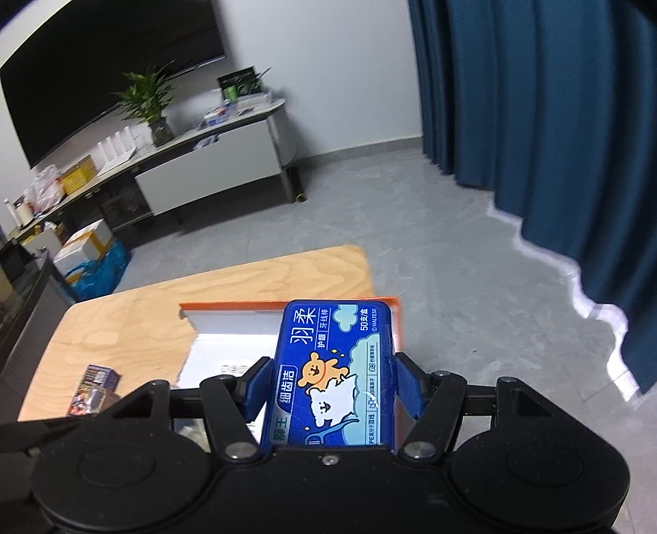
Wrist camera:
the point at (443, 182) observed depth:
52 inches
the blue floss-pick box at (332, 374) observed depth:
5 inches
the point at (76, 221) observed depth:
47 inches
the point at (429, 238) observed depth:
41 inches
